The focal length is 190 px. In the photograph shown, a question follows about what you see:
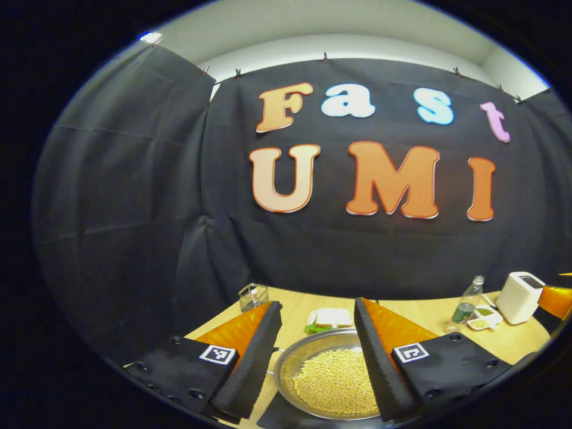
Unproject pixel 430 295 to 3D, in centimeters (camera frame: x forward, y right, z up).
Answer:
(49.3, 52.9, -35.2)

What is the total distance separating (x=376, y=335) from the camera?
2.87 inches

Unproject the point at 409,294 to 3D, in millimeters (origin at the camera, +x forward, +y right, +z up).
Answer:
(546, 456, -349)

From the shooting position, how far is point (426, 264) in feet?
1.669

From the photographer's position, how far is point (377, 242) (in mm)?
605

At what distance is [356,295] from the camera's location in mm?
670

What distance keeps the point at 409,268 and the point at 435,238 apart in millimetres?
159

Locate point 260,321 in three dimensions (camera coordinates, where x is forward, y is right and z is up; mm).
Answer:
(102, -19, -77)

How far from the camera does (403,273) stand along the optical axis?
0.564 m

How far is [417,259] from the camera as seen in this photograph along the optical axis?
533 millimetres

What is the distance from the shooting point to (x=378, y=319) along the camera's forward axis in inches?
3.52

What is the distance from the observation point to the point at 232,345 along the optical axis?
0.074 meters

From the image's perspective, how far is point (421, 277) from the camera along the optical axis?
0.519 meters
